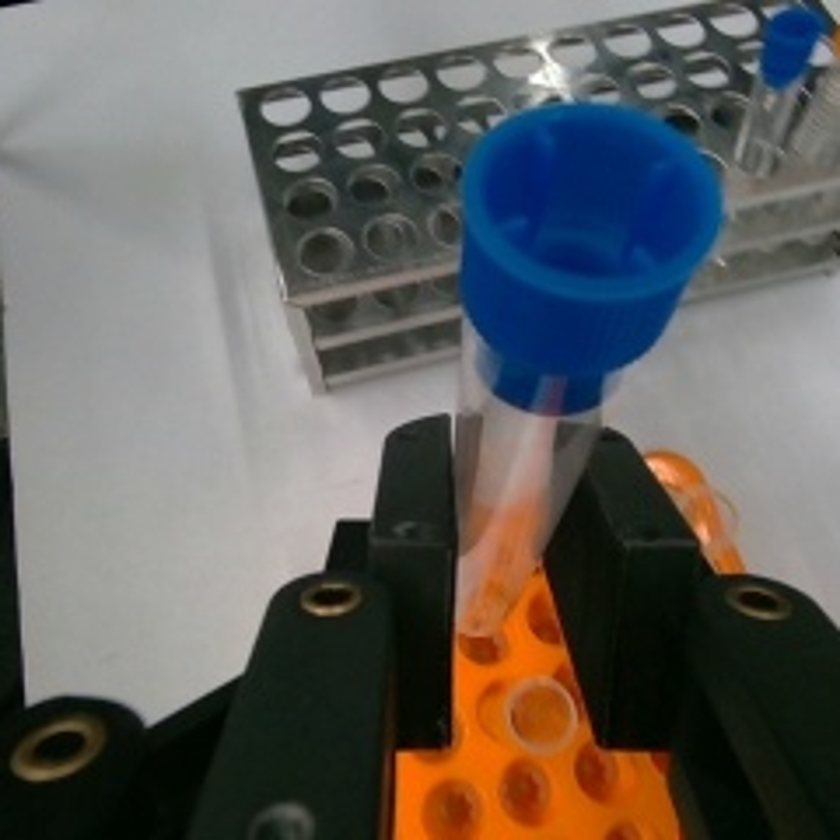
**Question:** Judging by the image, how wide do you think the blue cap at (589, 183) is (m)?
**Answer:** 0.015m

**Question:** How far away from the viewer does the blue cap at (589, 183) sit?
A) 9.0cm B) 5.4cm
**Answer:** B

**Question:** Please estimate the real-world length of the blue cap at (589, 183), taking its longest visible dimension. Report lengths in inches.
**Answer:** 0.8in

